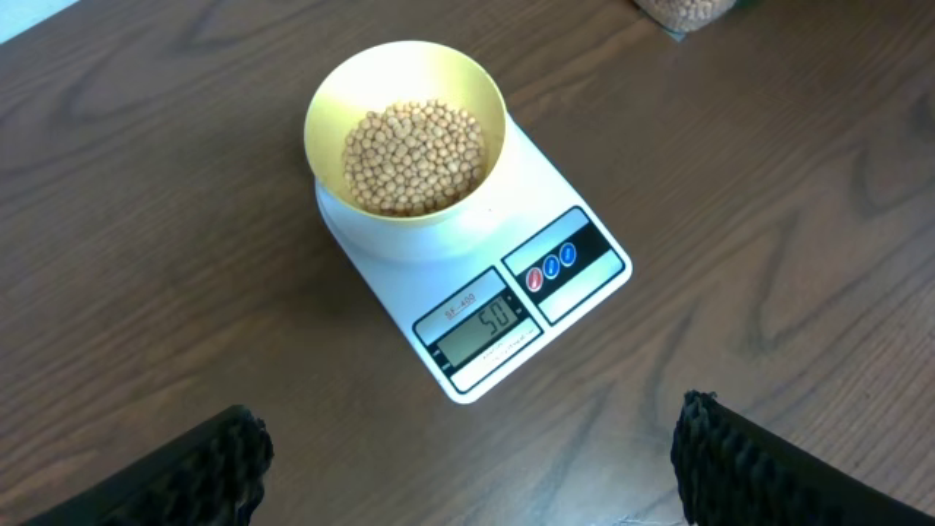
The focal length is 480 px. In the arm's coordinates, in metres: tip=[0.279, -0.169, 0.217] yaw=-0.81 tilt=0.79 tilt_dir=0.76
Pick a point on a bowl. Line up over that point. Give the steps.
Bowl: pixel (329, 88)
Spot straight below the gripper: (468, 429)
Offset right in the picture: about -0.087 m
Offset up in the picture: about 0.196 m
Picture right, in the arm's axes = (cos(yaw), sin(yaw)) = (cos(-0.81), sin(-0.81)) = (0.689, -0.724)
Picture up, in the arm's axes = (-sin(yaw), cos(yaw)) = (0.724, 0.689)
Move = offset right * picture right + offset up * picture up = -0.087 * (0.689, -0.724) + 0.196 * (0.724, 0.689) = (0.082, 0.198) m
Target = tip + move = (0.279, -0.169) + (0.082, 0.198) = (0.361, 0.029) m
Length of the move = sqrt(0.082^2 + 0.198^2) = 0.214 m
Lined up already (within 0.02 m)? 0.214 >= 0.02, so no
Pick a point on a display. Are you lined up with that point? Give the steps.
Display: pixel (479, 317)
Spot straight below the gripper: (468, 429)
Offset right in the picture: about 0.006 m
Offset up in the picture: about 0.069 m
Picture right, in the arm's axes = (cos(yaw), sin(yaw)) = (cos(-0.81), sin(-0.81)) = (0.689, -0.724)
Picture up, in the arm's axes = (-sin(yaw), cos(yaw)) = (0.724, 0.689)
Move = offset right * picture right + offset up * picture up = 0.006 * (0.689, -0.724) + 0.069 * (0.724, 0.689) = (0.054, 0.043) m
Target = tip + move = (0.279, -0.169) + (0.054, 0.043) = (0.333, -0.126) m
Length of the move = sqrt(0.054^2 + 0.043^2) = 0.069 m
Lined up (within 0.02 m)? 0.069 >= 0.02, so no
